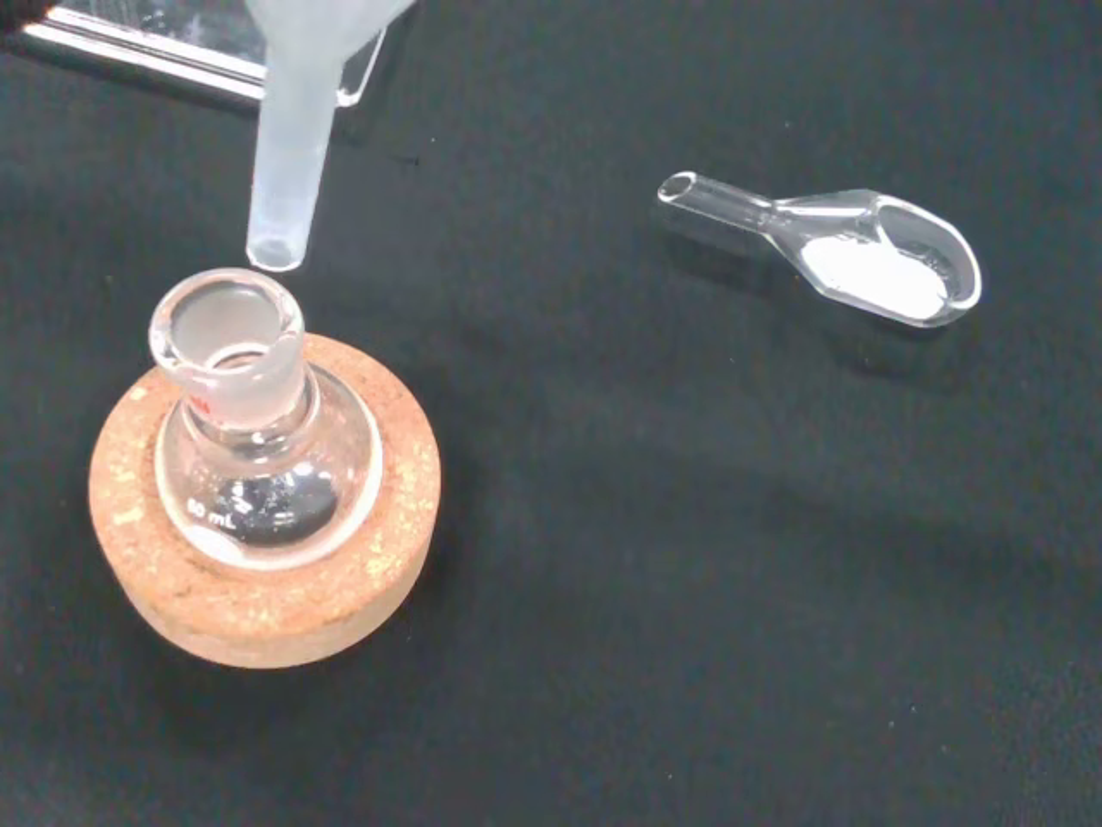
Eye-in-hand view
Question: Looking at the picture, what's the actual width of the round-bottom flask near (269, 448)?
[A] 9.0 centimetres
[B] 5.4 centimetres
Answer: [B]

